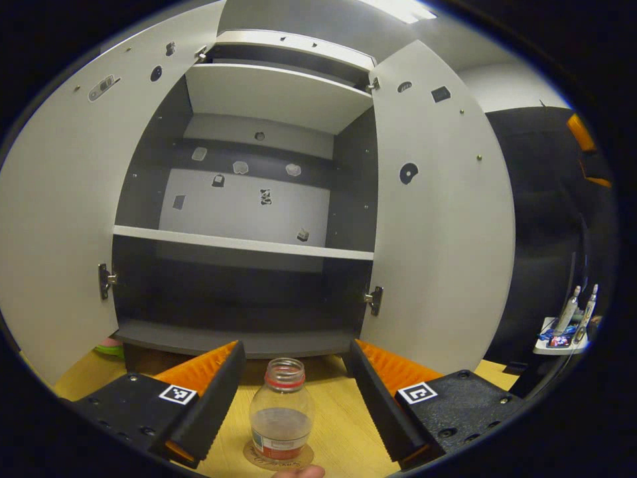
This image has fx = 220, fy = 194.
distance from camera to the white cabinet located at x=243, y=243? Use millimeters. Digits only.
290

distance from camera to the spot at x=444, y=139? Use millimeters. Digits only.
248

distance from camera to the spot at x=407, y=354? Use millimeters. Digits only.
268

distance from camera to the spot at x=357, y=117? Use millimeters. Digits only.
514

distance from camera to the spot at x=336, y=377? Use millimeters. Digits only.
392

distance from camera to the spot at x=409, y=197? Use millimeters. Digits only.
323

